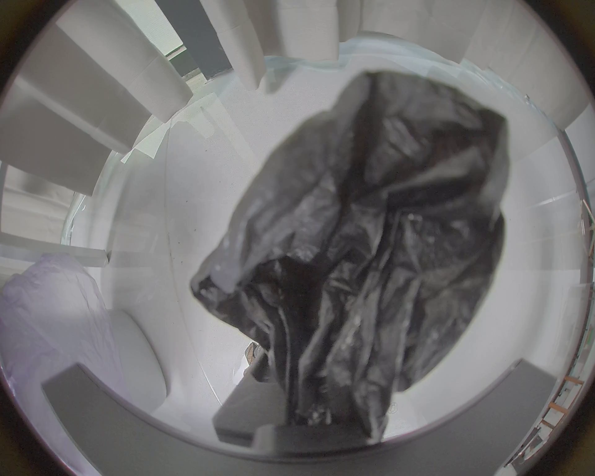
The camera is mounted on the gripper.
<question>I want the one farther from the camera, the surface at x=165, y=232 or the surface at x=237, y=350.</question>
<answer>the surface at x=165, y=232</answer>
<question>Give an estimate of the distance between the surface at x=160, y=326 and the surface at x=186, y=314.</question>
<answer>60 millimeters</answer>
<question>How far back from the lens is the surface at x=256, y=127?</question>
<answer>180 millimeters</answer>
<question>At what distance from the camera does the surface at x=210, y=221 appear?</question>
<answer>172 millimeters</answer>
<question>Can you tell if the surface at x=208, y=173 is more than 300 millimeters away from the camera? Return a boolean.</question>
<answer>false</answer>
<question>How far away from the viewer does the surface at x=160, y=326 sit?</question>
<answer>163 millimeters</answer>
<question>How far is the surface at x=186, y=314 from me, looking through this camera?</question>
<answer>163 millimeters</answer>
